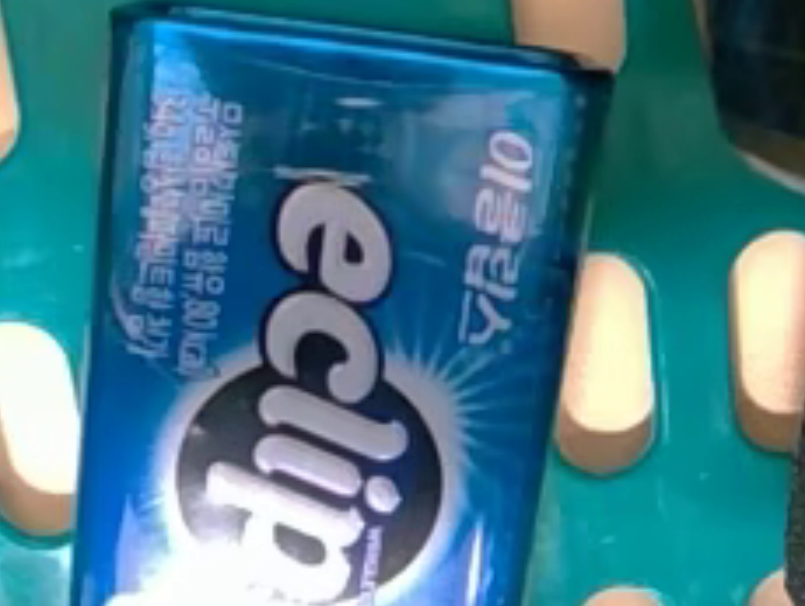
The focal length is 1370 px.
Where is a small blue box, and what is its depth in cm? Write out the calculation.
Position in the image: (341, 225)
Edge pixels: (86, 442), (538, 498)
Span in pixels = sqrt((538 - 86)^2 + (498 - 442)^2) = 455 px
Actual span: about 3.9 cm
Distance from the camera = focal length * actual span / span in pixels = 1370 * 3.9 / 455 = 11.7 cm
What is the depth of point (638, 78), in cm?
12.6
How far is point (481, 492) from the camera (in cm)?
11.5
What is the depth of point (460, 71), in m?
0.108
